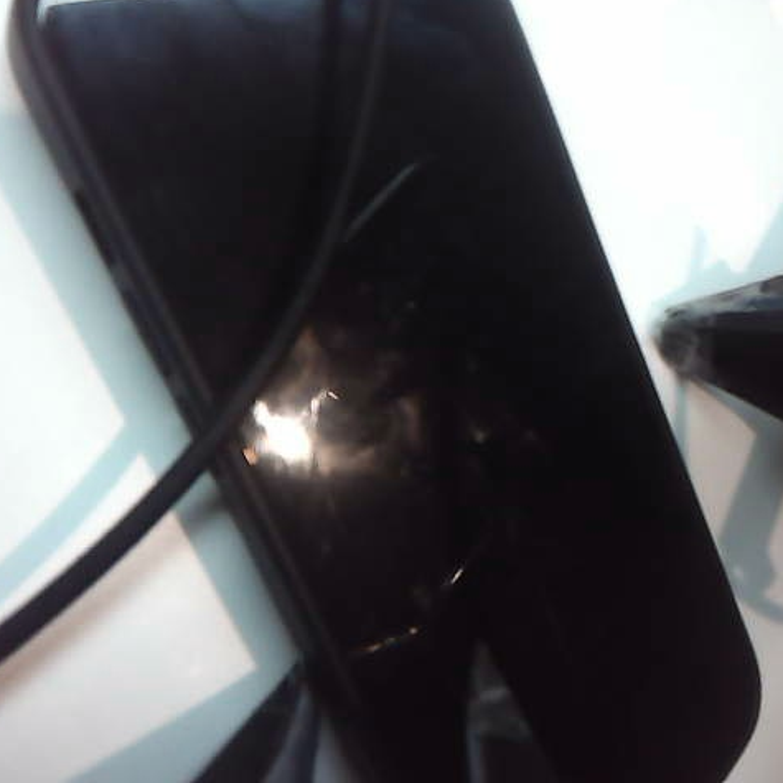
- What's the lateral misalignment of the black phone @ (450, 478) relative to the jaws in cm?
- Around 0.7 cm right.
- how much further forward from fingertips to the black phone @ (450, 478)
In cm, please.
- Around 2.3 cm forward.
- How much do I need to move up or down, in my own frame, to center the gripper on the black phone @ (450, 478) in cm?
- Go 1.6 cm up.
